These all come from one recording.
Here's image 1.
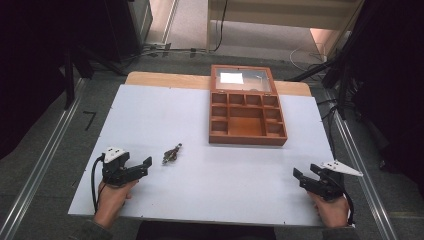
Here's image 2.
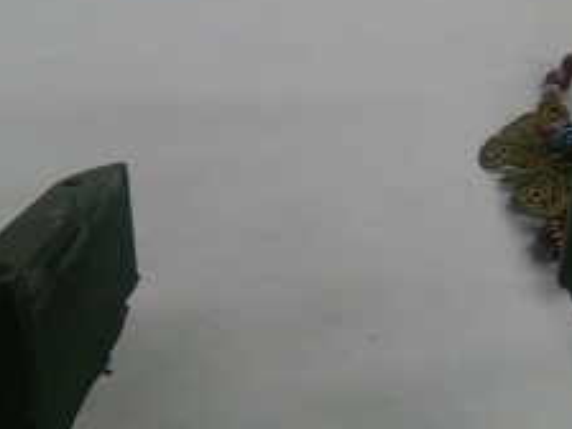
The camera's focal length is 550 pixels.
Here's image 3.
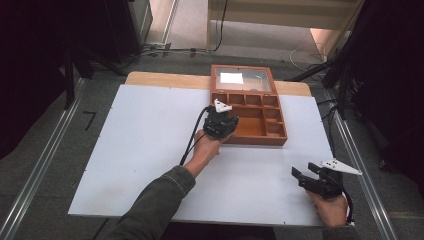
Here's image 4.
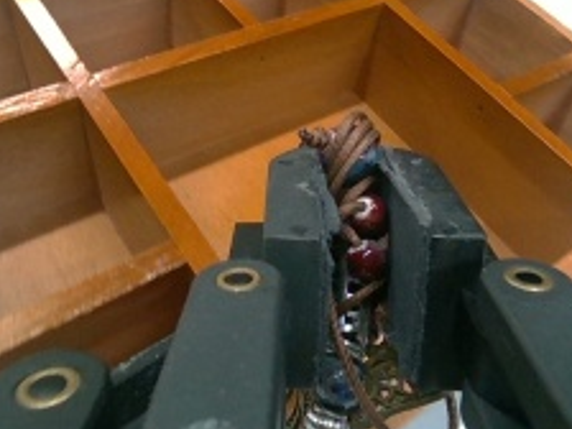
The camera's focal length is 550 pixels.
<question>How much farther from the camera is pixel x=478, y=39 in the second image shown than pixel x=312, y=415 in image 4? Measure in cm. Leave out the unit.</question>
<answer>9.2</answer>
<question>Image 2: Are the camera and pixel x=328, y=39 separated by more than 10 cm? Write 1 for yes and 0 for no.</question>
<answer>1</answer>
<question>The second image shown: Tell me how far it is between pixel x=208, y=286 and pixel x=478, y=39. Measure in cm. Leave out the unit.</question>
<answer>13.3</answer>
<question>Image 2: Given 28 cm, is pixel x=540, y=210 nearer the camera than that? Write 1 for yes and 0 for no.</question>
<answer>1</answer>
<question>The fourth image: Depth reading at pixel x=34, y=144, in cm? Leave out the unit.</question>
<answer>16.6</answer>
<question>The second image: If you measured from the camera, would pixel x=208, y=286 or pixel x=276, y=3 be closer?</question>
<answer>pixel x=208, y=286</answer>
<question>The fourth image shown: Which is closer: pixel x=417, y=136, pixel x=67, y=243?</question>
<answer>pixel x=67, y=243</answer>
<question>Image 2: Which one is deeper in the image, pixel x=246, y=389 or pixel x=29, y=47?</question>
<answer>pixel x=29, y=47</answer>
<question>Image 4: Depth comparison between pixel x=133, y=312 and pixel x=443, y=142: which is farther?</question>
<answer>pixel x=443, y=142</answer>
